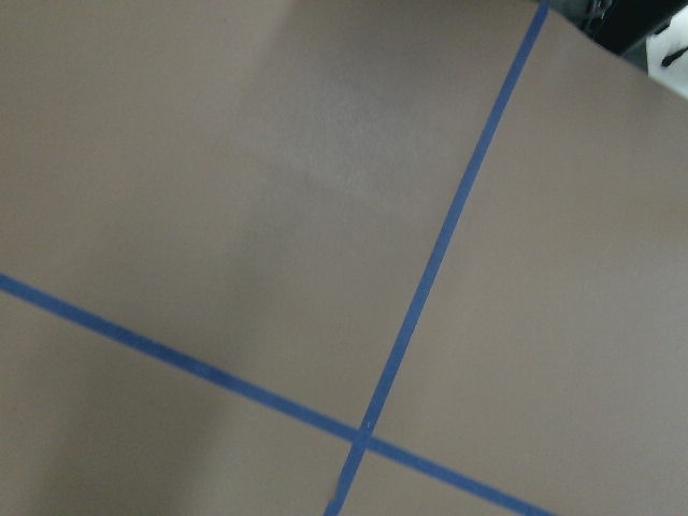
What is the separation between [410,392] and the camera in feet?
1.126

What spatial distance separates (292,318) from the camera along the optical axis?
13.45 inches

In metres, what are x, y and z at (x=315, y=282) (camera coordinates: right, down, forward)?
(-0.021, 0.018, 0.344)

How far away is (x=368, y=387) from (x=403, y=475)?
0.064 metres

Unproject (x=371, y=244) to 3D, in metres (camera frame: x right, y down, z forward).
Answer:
(0.018, -0.008, 0.349)

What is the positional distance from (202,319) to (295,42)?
8.13 inches

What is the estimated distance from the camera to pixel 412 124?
35.7cm

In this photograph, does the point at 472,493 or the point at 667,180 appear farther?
the point at 667,180

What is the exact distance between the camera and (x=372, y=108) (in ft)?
1.168

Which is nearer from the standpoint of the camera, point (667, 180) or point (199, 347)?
point (199, 347)

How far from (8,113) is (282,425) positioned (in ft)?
0.932

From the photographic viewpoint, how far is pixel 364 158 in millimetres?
353

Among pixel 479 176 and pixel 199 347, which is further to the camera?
pixel 479 176

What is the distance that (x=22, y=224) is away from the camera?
33.5cm

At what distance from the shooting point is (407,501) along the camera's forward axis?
33.8cm

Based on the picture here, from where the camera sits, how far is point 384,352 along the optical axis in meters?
0.344

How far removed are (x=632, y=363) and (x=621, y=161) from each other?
147 millimetres

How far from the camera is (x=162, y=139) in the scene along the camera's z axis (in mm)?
345

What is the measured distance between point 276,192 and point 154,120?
3.88 inches

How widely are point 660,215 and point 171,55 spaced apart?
0.372 metres

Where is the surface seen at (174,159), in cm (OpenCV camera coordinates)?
(-11.8, -6.7, 34.4)
